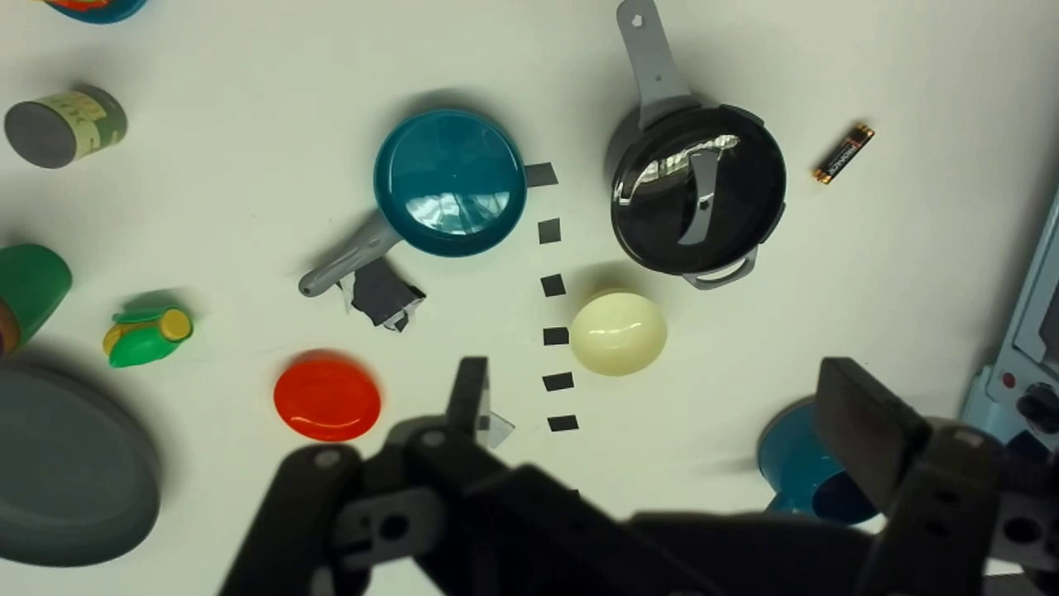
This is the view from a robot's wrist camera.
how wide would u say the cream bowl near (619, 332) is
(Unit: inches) The cream bowl near (619, 332): about 3 inches.
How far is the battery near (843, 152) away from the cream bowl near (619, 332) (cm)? Around 22 centimetres, point to point.
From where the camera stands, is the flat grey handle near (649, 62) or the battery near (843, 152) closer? The nearer one is the flat grey handle.
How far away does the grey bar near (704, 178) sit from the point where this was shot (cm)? The depth is 38 centimetres.
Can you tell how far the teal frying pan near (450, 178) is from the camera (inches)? I'd estimate 18 inches.
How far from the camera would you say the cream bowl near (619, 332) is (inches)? Maybe 20 inches.
